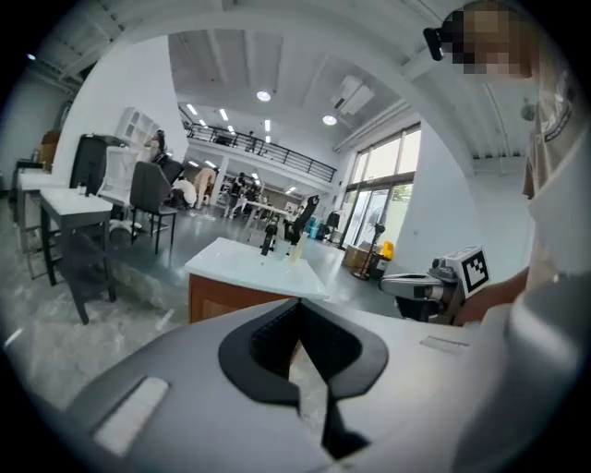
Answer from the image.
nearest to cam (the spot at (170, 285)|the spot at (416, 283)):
spot at (416, 283)
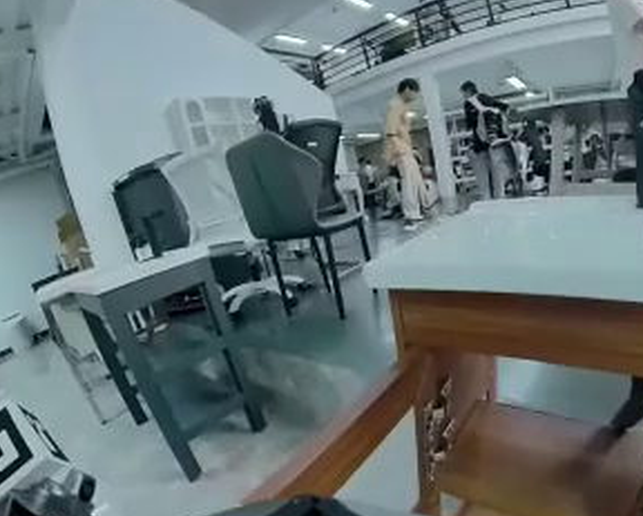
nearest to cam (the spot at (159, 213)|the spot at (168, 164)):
spot at (168, 164)
